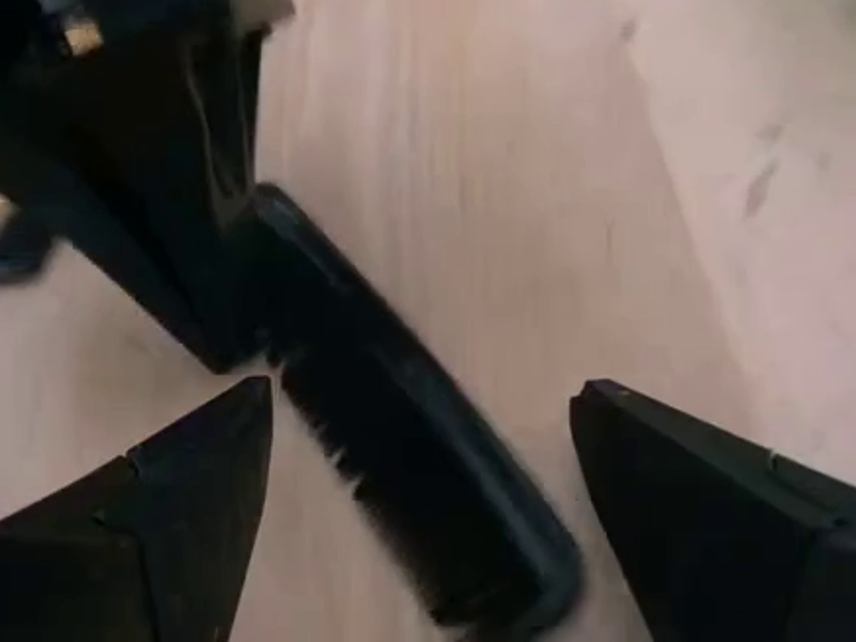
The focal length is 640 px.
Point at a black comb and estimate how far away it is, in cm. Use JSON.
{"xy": [466, 523], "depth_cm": 10.9}
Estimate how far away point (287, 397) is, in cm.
13.5
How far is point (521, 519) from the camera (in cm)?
10.6
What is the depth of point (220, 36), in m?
0.108
